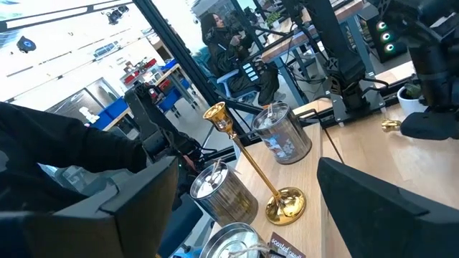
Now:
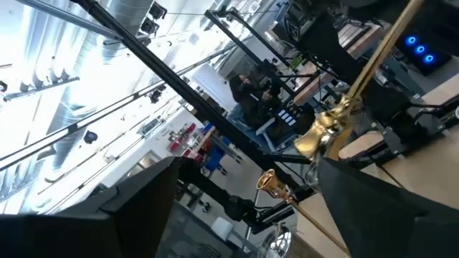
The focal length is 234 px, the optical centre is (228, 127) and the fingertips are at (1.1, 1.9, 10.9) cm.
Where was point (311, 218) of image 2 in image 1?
[251, 157]
